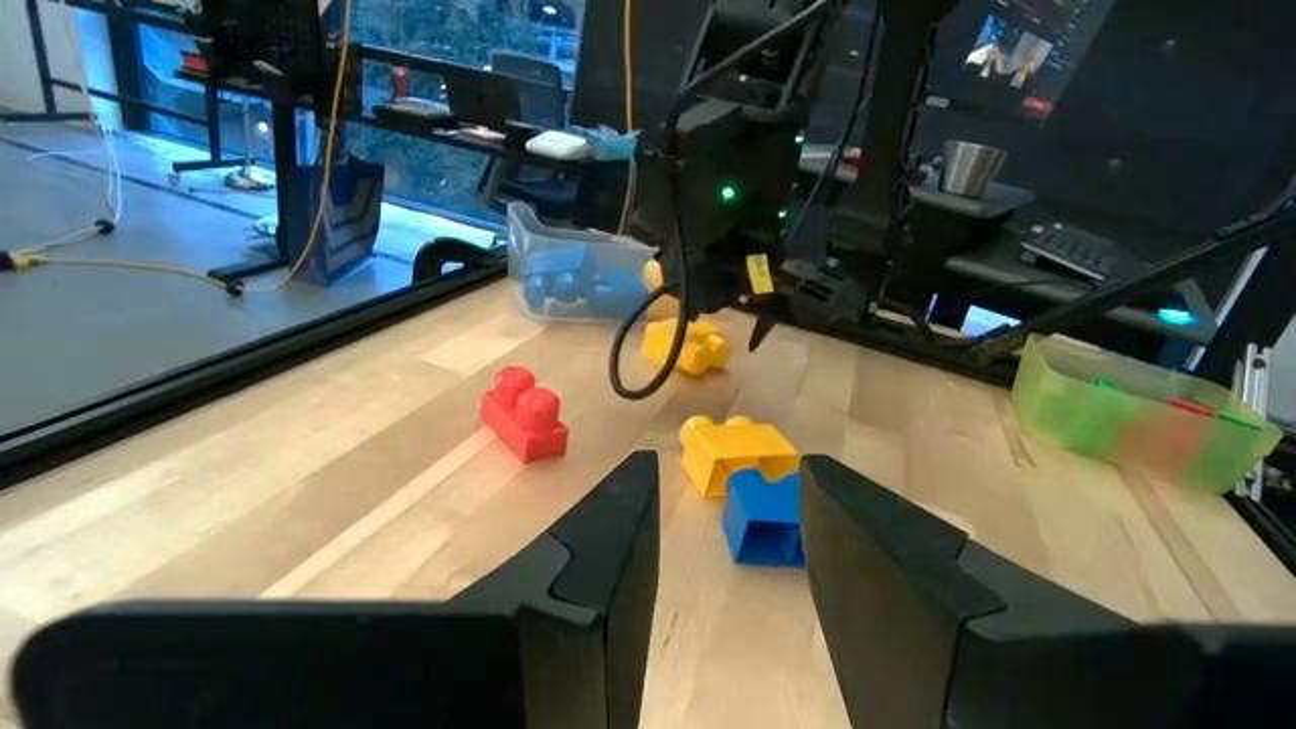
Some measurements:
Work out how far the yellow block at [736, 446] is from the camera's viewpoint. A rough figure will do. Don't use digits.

forty-two centimetres

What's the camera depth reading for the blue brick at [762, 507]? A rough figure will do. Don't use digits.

thirty-seven centimetres

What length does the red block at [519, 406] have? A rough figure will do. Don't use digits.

seven centimetres

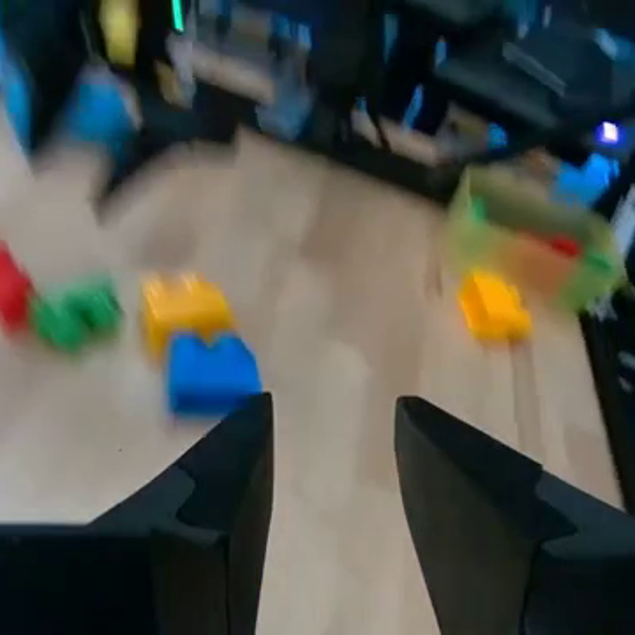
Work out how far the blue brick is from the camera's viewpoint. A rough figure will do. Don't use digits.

forty-one centimetres

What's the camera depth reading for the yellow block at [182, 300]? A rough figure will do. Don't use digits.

forty-five centimetres

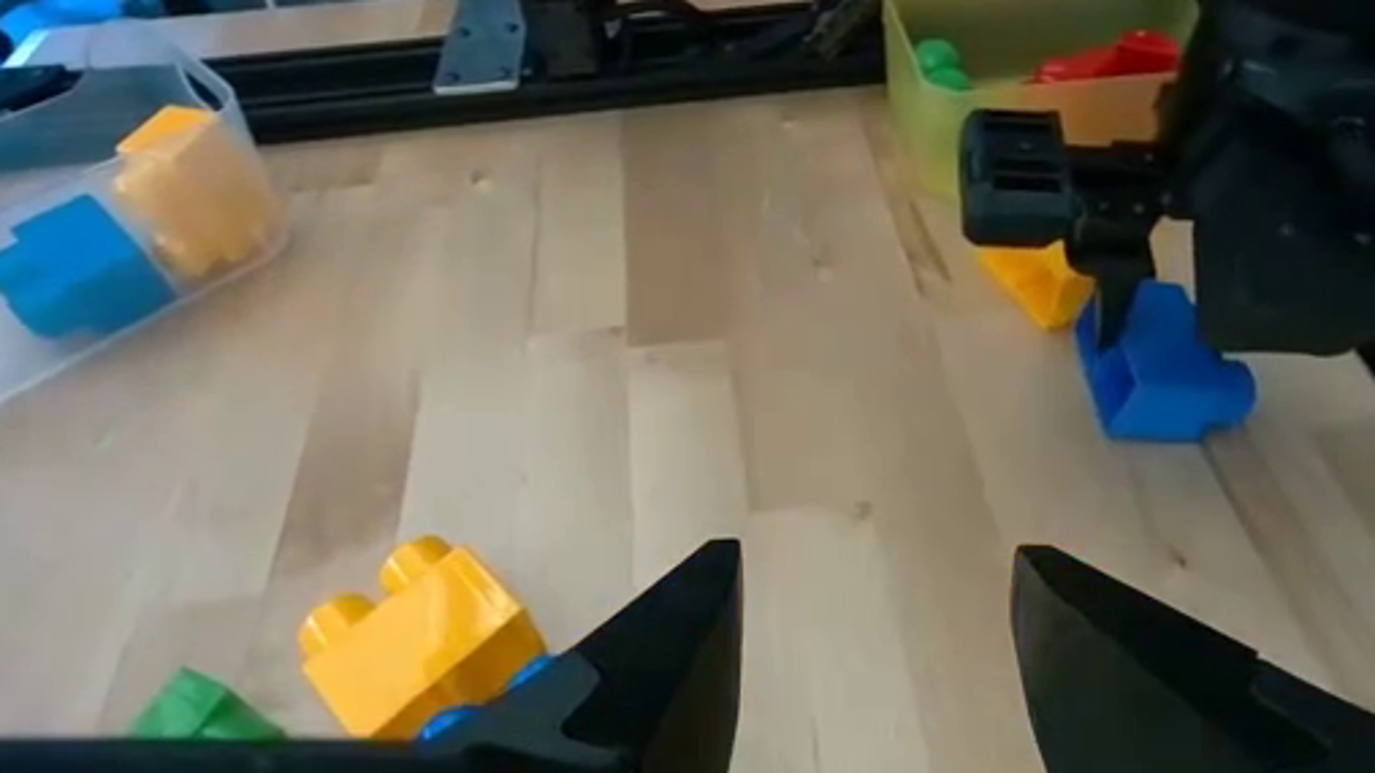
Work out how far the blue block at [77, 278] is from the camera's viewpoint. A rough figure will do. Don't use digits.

forty centimetres

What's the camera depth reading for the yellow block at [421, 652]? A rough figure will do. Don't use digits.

twenty-eight centimetres

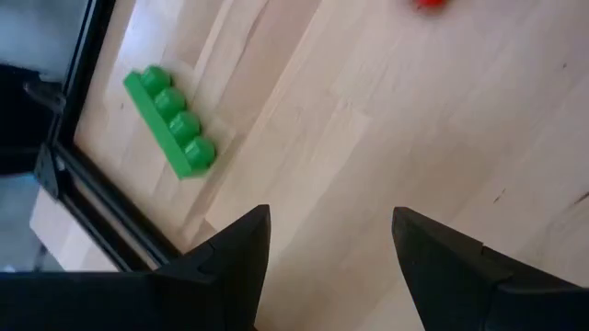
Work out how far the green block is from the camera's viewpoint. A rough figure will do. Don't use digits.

thirty centimetres

